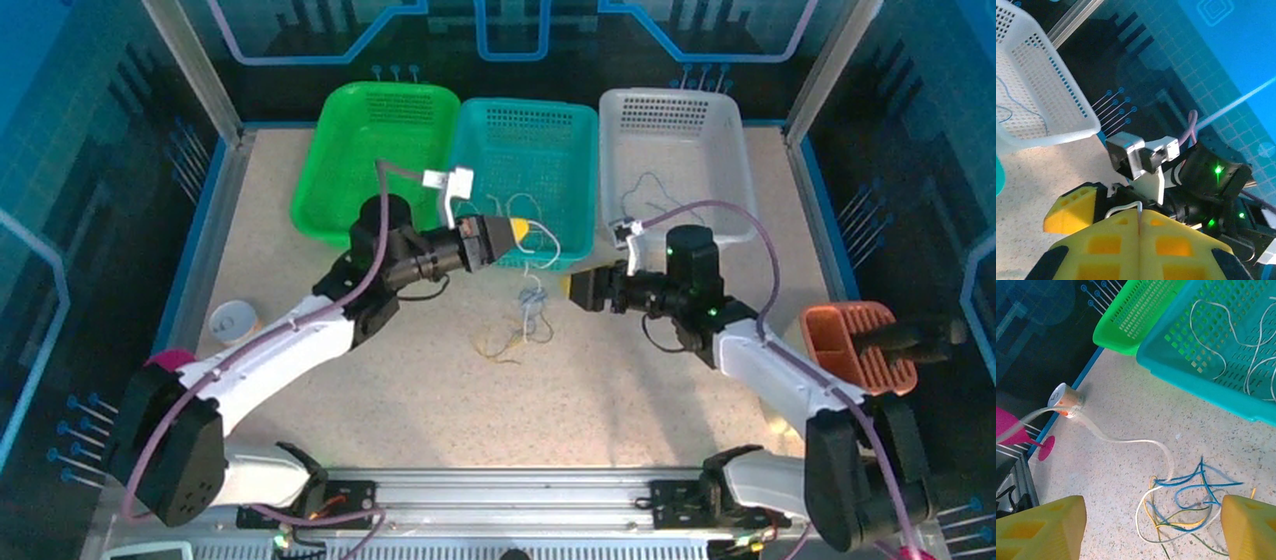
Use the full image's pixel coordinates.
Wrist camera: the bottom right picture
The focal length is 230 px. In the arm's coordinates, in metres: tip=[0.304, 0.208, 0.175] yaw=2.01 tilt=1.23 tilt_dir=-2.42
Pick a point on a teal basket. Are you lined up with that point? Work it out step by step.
Teal basket: at (1207, 391)
Going straight down, the gripper lands at: (1271, 556)
Gap right in the image: about 0.015 m, after correcting for the viewing angle (in raw pixels, the point is left of the landing spot)
Gap up in the image: about 0.105 m
Image right, in the arm's axes = (cos(yaw), sin(yaw)) = (cos(2.01), sin(2.01)) = (-0.425, 0.905)
Image up, in the arm's axes = (-sin(yaw), cos(yaw)) = (-0.905, -0.425)
Move = gap right * image right + gap up * image up = 0.015 * (-0.425, 0.905) + 0.105 * (-0.905, -0.425) = (-0.101, -0.031) m
New position = tip + move = (0.304, 0.208) + (-0.101, -0.031) = (0.203, 0.177) m
Length of the move = sqrt((-0.101)^2 + (-0.031)^2) = 0.106 m
Lined up (within 0.02 m)? 0.106 >= 0.02, so no
